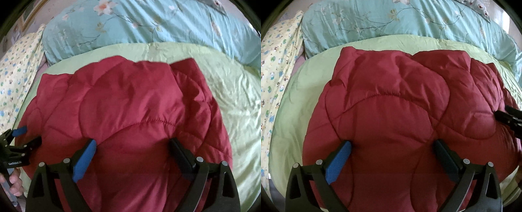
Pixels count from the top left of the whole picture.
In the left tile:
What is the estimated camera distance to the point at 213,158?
0.08m

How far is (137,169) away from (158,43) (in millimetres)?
459

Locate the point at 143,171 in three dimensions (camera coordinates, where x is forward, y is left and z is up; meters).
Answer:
(0.091, -0.012, -0.062)

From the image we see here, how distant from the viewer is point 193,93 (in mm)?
119

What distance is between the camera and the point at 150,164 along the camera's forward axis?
3.71 inches

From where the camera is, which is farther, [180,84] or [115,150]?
[180,84]

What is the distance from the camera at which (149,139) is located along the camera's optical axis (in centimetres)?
10.6

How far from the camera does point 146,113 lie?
0.12 meters

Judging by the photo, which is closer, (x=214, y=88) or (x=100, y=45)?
(x=214, y=88)

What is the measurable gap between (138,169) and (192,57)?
39.0cm

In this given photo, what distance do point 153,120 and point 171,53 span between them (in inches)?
12.83

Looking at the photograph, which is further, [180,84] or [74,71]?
[74,71]

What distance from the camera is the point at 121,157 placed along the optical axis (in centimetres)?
10.1

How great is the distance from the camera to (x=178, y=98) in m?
0.13

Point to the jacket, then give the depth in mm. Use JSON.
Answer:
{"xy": [130, 106], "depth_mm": 118}

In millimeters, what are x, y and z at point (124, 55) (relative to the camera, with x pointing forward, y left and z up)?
(356, 33, 223)

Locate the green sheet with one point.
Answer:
(236, 106)

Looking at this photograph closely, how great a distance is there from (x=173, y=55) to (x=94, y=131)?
0.36m

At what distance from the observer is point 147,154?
10.1 cm

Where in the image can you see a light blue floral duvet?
[147,24]
